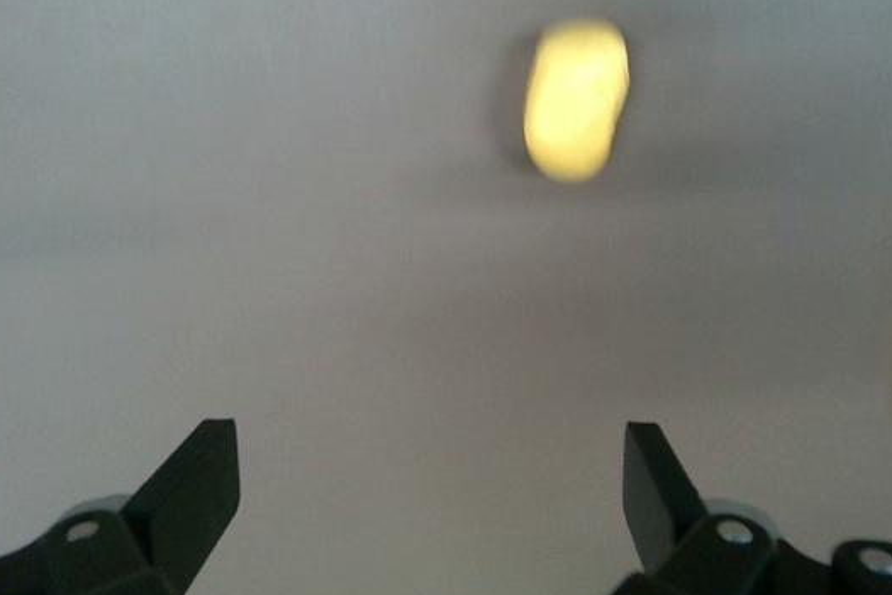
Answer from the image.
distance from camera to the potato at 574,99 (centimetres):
37.3
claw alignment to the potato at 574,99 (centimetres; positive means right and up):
+6.7, +11.0
